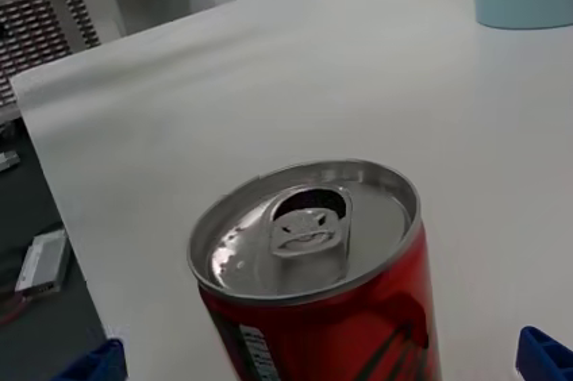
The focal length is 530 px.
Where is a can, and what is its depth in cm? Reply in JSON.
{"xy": [333, 358], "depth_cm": 10.4}
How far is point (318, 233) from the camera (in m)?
0.12
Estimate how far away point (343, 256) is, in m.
0.11
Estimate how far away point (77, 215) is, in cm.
37.5
